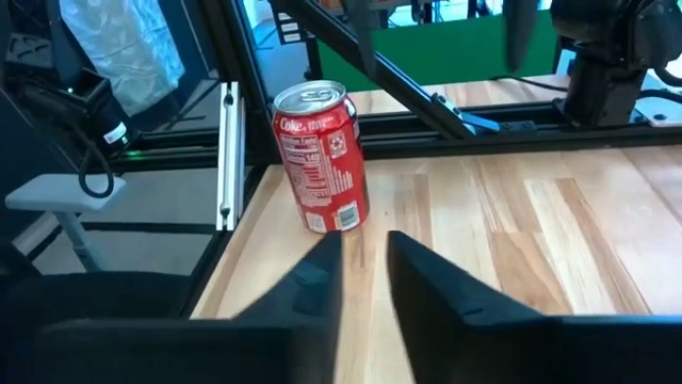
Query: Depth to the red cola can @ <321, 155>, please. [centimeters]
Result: 25.2 cm.
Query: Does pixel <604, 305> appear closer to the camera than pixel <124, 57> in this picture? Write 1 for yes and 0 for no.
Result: 1
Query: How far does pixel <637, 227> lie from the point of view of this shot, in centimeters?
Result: 26.4 cm.
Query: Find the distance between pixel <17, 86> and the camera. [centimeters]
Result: 36.0 cm.
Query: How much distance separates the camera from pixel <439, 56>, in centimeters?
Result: 117.2 cm.
